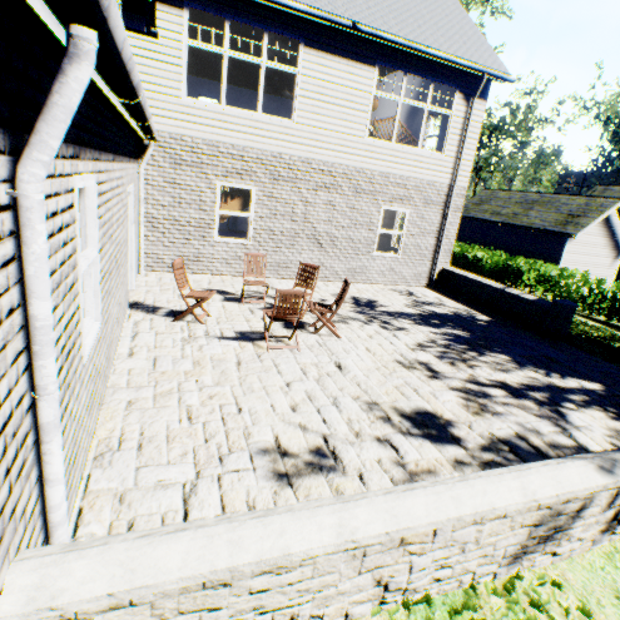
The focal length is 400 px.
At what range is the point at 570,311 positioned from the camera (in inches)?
375

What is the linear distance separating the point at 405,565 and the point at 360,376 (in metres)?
3.79

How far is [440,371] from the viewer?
6978 millimetres

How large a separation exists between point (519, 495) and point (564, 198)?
91.3 ft

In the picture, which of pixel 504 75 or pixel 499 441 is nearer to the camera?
pixel 499 441

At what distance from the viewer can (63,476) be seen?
2400 mm

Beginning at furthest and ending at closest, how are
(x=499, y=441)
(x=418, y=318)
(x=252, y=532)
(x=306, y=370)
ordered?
(x=418, y=318) → (x=306, y=370) → (x=499, y=441) → (x=252, y=532)

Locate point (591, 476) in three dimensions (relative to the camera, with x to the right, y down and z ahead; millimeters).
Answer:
(2375, 1406, 3161)

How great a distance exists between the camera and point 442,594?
2927 millimetres

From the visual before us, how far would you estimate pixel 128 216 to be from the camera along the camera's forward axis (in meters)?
7.85

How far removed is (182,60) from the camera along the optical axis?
9973mm

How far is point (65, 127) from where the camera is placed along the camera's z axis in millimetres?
1902

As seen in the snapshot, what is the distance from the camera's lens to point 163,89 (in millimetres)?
10041

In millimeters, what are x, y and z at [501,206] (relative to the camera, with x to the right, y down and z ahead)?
(13953, -7467, 28316)

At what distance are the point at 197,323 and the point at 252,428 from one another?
362cm

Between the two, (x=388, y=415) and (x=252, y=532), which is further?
(x=388, y=415)

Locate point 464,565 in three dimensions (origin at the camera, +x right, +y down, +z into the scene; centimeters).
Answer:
(118, 194, 290)

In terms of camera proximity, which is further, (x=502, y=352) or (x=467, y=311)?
(x=467, y=311)

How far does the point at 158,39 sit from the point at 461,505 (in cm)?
1059

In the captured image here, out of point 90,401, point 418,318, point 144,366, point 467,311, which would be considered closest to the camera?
point 90,401

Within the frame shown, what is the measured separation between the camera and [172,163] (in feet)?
34.7

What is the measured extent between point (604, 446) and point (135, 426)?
5990mm

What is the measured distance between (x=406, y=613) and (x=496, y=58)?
50.2 feet
